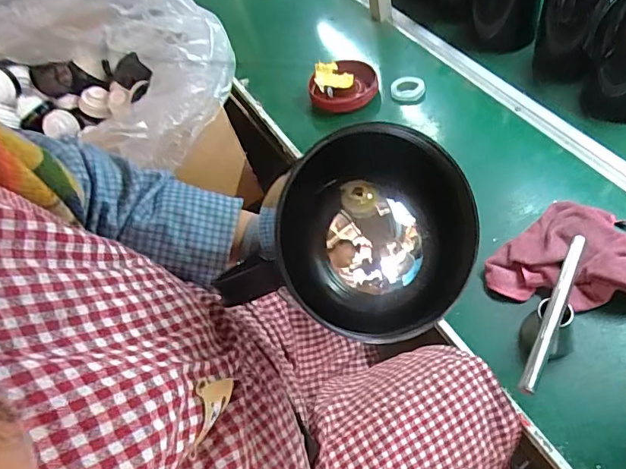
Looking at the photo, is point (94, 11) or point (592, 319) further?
point (94, 11)

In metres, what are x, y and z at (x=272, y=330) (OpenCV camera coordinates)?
(-0.047, 0.117, 0.591)

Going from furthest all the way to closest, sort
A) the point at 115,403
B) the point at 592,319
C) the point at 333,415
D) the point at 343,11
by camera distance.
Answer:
1. the point at 343,11
2. the point at 592,319
3. the point at 333,415
4. the point at 115,403

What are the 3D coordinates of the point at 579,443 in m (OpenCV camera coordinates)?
(0.276, 0.217, 0.454)

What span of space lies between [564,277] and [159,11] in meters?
0.910

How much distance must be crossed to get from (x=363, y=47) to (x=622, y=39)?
58.7 centimetres

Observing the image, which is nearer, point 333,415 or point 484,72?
point 333,415

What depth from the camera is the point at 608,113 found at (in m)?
0.772

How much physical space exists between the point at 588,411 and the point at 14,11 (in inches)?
49.04

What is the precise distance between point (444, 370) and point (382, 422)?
0.089 meters

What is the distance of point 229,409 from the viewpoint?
31.2 centimetres

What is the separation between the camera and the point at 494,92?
0.845 metres

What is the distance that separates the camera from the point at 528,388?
1.441 ft

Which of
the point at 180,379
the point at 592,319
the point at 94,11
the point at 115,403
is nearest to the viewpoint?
the point at 115,403

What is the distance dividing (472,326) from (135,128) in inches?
22.37

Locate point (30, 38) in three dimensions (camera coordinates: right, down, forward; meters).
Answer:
(-0.555, -0.386, 1.114)

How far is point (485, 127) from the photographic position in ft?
2.694

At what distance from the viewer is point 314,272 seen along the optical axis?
308mm

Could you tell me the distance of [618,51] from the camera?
72.9 cm

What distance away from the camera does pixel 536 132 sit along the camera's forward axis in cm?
75.0

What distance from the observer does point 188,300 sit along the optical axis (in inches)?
13.33

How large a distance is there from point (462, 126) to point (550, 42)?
206 mm

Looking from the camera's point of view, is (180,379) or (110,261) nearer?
(180,379)
